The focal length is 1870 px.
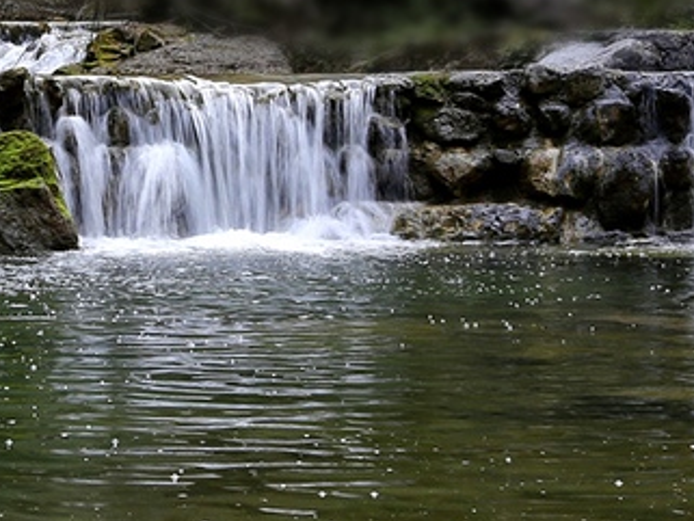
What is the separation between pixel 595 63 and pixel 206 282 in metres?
13.7

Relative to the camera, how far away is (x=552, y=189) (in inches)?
940

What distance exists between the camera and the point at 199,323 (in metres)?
12.4

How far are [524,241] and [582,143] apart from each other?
207 cm

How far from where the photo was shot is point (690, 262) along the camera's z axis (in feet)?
62.5

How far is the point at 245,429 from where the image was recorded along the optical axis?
811 centimetres

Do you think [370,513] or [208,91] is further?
[208,91]

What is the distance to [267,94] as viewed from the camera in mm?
24591

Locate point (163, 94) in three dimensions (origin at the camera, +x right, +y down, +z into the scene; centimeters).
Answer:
(-235, -214, 2391)

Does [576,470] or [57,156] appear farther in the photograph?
[57,156]

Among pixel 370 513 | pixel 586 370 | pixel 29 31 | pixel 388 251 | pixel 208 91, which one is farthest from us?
pixel 29 31

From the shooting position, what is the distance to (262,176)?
79.0ft

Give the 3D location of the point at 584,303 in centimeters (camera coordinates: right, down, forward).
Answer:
(177, 32, 1437)

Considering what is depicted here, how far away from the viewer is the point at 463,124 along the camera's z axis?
80.8 feet

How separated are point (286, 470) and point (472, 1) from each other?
26.5 meters

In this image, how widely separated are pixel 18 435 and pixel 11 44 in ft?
77.8

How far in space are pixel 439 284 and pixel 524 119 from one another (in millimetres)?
8979

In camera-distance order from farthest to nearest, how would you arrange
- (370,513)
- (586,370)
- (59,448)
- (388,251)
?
(388,251) > (586,370) > (59,448) > (370,513)

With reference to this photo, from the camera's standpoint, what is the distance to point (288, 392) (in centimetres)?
920

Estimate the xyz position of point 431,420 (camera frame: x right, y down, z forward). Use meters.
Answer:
(0.37, 0.71, 8.47)

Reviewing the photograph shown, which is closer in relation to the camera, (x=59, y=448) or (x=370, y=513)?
(x=370, y=513)

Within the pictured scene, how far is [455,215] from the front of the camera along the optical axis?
933 inches

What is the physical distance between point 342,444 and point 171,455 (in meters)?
0.75
